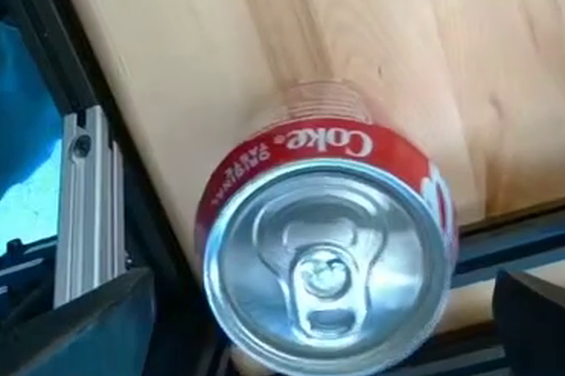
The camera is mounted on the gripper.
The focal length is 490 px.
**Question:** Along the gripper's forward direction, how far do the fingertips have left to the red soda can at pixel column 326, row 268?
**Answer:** Around 1.6 cm.

